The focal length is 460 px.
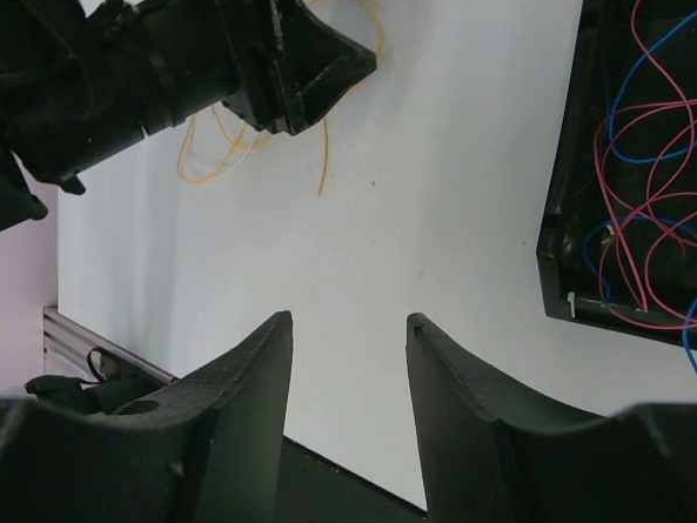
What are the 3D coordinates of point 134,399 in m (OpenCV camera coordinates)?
(-0.257, 0.165, 0.549)

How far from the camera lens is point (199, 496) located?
0.062m

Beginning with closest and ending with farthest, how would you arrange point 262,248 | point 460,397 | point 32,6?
1. point 460,397
2. point 32,6
3. point 262,248

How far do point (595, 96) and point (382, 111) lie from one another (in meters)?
0.171

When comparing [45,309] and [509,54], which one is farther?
[45,309]

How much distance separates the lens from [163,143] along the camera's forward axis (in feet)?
1.742

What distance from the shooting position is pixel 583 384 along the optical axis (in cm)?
28.0

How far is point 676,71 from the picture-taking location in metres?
0.242

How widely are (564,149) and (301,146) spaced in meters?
0.248

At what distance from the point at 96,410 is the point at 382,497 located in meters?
0.347

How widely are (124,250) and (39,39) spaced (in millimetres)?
460

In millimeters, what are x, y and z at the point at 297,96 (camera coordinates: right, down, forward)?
(-29, -93, 262)

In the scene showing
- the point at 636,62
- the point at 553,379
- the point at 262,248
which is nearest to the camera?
the point at 636,62

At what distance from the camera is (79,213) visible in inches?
26.33

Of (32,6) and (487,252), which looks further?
(487,252)

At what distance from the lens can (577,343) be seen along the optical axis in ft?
0.923

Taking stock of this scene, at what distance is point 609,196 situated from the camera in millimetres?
263

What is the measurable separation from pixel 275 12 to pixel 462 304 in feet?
0.711

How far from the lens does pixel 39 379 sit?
19.41 inches

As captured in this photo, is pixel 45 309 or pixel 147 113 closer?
pixel 147 113

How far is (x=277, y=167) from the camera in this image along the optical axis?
0.425m

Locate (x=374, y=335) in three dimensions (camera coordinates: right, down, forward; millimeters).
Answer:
(21, 60, 372)

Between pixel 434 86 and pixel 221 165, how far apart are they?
9.45 inches
